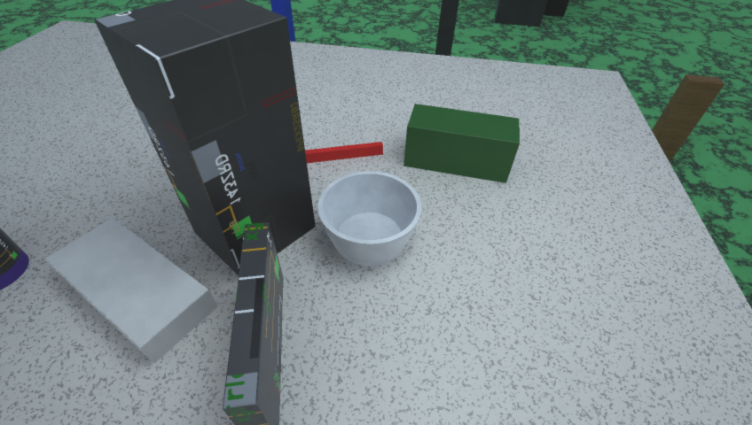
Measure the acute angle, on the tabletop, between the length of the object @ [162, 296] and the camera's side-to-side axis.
35°
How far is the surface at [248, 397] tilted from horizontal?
0°
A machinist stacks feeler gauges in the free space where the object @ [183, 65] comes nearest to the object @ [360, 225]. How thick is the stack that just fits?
1.1 cm
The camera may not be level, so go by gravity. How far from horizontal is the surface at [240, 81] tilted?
90°
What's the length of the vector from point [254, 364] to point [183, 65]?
19.9 cm
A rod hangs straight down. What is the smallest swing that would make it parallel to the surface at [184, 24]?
90°
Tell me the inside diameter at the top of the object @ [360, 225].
9.8 cm
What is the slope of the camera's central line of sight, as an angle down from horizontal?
46°
